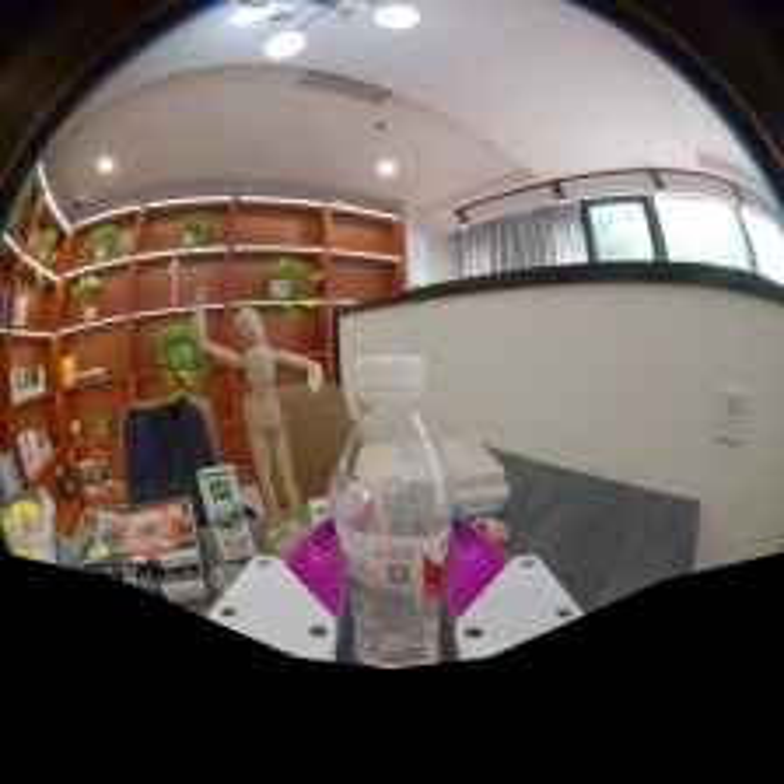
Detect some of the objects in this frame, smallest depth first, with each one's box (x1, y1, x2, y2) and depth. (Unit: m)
green white box: [196, 466, 256, 560], 0.323 m
wooden mannequin figure: [192, 287, 322, 553], 0.336 m
brown chair: [119, 396, 224, 476], 0.841 m
brown chair: [242, 382, 354, 504], 1.053 m
green potted plant: [182, 214, 214, 245], 1.614 m
green potted plant: [158, 322, 206, 399], 1.702 m
green potted plant: [270, 256, 326, 322], 2.077 m
gray curtain: [455, 203, 588, 276], 2.186 m

